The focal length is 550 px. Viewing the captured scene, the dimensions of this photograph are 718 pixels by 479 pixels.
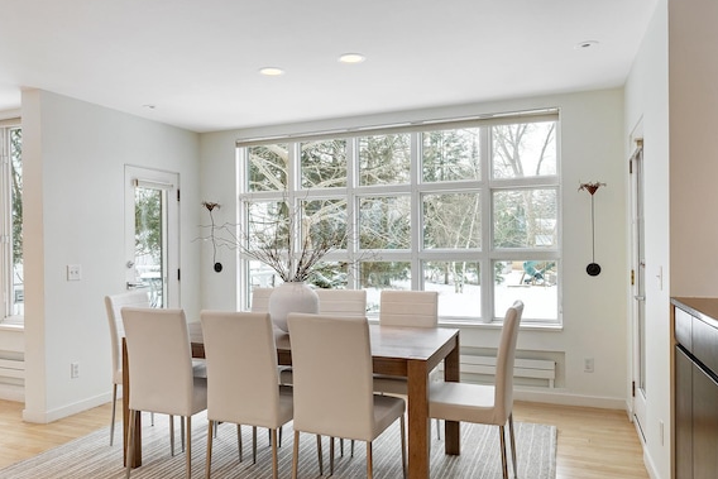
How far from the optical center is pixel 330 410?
257 cm

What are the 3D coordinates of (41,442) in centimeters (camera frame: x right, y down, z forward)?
(-214, 137, 359)

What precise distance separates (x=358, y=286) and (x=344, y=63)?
224cm

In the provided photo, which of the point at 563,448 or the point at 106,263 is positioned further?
the point at 106,263

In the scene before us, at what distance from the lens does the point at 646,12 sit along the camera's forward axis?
293 centimetres

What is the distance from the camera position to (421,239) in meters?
5.01

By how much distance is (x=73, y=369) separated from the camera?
4251 millimetres

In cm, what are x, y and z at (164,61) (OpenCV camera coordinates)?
(-126, -116, 354)

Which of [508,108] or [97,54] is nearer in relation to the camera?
[97,54]

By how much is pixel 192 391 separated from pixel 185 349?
0.24 m

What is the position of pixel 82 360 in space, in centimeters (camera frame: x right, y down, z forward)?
(-224, 98, 434)

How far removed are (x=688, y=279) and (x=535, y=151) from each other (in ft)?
7.77

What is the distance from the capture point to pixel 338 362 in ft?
8.25

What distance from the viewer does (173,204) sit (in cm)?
544

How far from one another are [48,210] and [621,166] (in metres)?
4.41

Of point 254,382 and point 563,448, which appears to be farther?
point 563,448

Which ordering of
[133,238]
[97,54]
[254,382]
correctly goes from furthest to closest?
1. [133,238]
2. [97,54]
3. [254,382]

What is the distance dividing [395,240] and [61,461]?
3142 mm

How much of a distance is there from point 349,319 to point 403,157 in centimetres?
292

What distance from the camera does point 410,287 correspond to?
505 cm

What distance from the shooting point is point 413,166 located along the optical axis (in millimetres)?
5026

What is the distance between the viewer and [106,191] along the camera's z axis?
4.62 meters

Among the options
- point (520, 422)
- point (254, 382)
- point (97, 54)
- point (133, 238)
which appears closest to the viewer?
point (254, 382)
